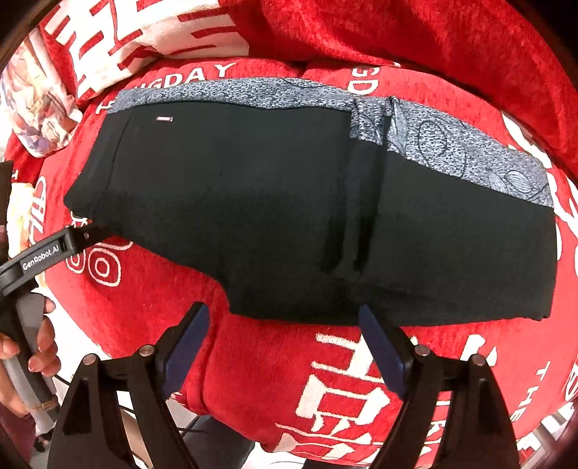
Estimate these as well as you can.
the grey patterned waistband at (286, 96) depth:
17.8 cm
